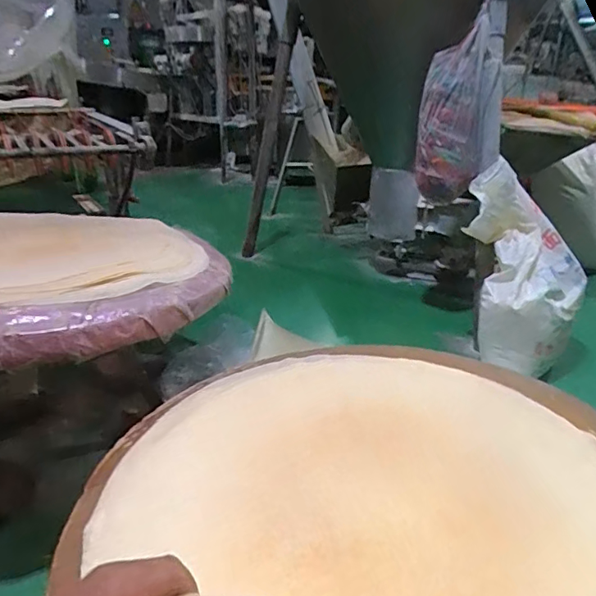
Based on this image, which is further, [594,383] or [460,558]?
[594,383]

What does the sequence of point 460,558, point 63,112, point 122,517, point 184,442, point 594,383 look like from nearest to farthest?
point 460,558 < point 122,517 < point 184,442 < point 594,383 < point 63,112

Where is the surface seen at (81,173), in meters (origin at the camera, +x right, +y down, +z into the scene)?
(-0.891, -0.515, 2.071)

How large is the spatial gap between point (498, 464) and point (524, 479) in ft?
0.11

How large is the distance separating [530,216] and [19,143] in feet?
4.96

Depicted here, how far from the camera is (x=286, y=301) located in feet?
7.18

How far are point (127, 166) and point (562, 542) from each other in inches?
55.13

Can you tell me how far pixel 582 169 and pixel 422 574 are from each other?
6.876 ft

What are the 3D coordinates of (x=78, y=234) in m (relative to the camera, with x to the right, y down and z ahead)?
(-0.511, -0.148, 1.178)

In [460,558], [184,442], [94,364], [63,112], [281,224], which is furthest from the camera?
[281,224]

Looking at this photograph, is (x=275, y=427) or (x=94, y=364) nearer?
(x=275, y=427)

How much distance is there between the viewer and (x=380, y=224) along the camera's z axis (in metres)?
2.07

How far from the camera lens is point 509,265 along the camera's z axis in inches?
55.67

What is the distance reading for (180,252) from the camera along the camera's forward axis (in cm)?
112.2

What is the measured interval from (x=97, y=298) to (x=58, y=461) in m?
0.50

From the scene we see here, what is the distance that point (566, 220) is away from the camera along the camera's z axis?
7.163 ft

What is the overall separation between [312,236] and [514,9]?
1400 millimetres

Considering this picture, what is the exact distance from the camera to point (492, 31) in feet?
4.39

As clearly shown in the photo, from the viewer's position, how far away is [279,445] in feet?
2.29

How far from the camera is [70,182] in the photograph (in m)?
2.31

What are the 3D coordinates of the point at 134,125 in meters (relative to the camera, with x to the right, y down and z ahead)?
(-0.507, -0.539, 1.550)

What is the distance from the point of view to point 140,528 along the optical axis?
0.59 metres

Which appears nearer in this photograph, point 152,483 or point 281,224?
point 152,483
